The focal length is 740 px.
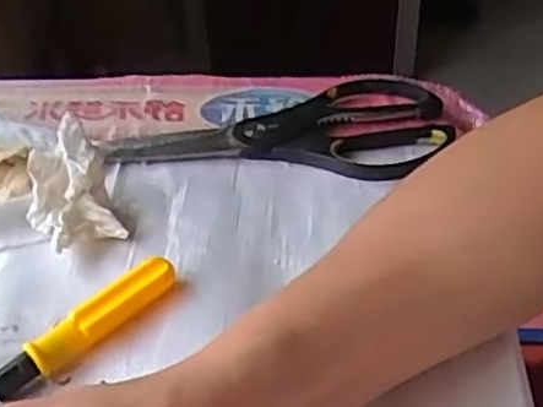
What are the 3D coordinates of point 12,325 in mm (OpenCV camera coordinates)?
(-130, 61, 368)

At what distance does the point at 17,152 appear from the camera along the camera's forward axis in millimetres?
427

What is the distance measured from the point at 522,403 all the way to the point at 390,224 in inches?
3.78

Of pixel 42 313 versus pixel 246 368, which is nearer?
pixel 246 368

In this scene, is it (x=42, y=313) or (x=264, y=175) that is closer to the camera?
(x=42, y=313)

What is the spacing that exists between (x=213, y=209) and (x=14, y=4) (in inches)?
63.17

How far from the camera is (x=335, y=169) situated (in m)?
0.44

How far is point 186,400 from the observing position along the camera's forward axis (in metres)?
0.24

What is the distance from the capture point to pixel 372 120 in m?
0.47

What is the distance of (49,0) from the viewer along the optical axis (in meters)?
1.84

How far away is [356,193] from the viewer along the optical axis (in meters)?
0.43

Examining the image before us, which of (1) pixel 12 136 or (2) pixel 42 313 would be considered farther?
(1) pixel 12 136

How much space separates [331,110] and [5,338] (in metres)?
0.24

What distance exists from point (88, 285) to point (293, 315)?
153 mm

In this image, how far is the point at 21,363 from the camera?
0.33 m

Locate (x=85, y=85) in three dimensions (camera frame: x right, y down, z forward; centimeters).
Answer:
(-13.5, -8.6, 53.1)

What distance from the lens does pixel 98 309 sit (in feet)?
1.15

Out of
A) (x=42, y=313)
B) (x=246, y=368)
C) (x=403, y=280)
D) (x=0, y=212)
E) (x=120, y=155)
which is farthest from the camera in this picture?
(x=120, y=155)

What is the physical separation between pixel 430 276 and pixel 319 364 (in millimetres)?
63

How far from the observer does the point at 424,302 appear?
0.984 ft

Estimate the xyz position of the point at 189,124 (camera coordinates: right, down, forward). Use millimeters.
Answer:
(-55, -53, 492)

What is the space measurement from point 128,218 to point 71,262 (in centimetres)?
4.2

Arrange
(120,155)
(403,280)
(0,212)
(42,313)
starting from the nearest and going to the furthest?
(403,280) → (42,313) → (0,212) → (120,155)
